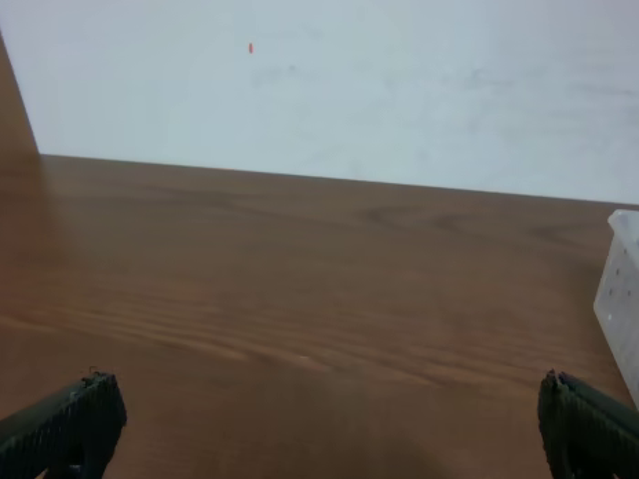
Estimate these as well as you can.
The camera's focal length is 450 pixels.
Can you tell how far the spot at pixel (406, 44) is from the camera?
A) 50.8 centimetres
B) 32.1 centimetres
A) 50.8 centimetres

is the spot at pixel (584, 406) behind the spot at pixel (194, 98) depth-wise
A) Yes
B) No
B) No

What's the 3D distance the spot at pixel (194, 98) to the spot at pixel (230, 446)?
A) 29.7 centimetres
B) 72.3 centimetres
C) 46.4 centimetres
C) 46.4 centimetres

Depth estimate for the spot at pixel (230, 446), please.
A) 13.9 centimetres
B) 27.1 centimetres
B) 27.1 centimetres

Give the 3D distance separating the spot at pixel (406, 44) and the spot at pixel (584, 406).
A) 50.2 centimetres
B) 26.0 centimetres
A) 50.2 centimetres

